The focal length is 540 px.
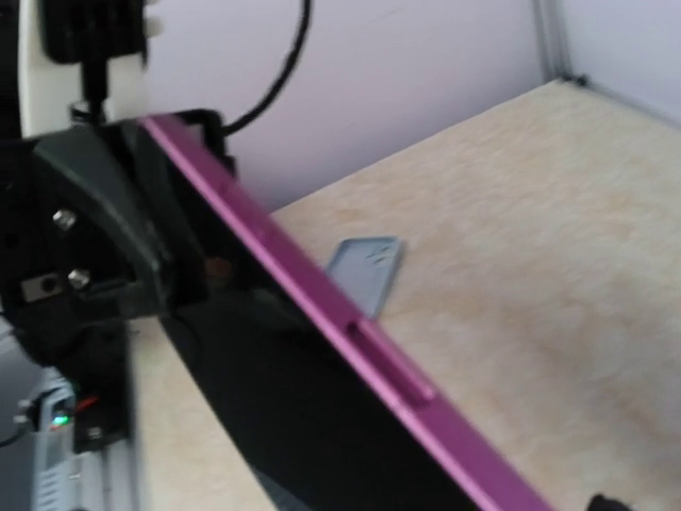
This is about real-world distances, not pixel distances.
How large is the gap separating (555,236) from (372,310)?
19.9 centimetres

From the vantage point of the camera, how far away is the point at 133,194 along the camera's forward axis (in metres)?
0.14

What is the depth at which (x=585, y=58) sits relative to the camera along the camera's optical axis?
29.81 inches

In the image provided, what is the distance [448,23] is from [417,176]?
0.808 ft

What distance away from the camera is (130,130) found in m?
0.17

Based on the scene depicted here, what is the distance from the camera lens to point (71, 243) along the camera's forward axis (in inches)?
6.50

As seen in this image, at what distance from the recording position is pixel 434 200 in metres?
0.64

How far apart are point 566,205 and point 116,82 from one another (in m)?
0.49

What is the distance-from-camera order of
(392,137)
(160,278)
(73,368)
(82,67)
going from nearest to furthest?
(160,278) → (82,67) → (73,368) → (392,137)

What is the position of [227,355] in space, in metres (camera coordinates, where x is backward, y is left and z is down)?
(-0.115, 0.023, 0.021)

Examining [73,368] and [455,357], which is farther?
[73,368]

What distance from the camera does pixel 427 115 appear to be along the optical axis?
31.84 inches

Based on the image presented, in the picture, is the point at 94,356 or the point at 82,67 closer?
the point at 82,67

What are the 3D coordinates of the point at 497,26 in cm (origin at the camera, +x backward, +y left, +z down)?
(-77.2, -24.7, -35.0)

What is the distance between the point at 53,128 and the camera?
0.603 feet

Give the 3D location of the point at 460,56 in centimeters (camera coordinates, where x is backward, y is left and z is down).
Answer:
(-77.8, -18.8, -29.9)

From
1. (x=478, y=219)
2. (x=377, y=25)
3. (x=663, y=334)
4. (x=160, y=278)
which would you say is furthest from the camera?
(x=377, y=25)

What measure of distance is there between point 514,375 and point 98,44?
1.232 ft

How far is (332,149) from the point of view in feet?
2.57

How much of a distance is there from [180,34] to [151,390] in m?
0.42

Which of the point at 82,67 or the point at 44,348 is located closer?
the point at 82,67

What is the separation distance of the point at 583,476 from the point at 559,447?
0.093 ft

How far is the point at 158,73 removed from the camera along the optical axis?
2.114 ft
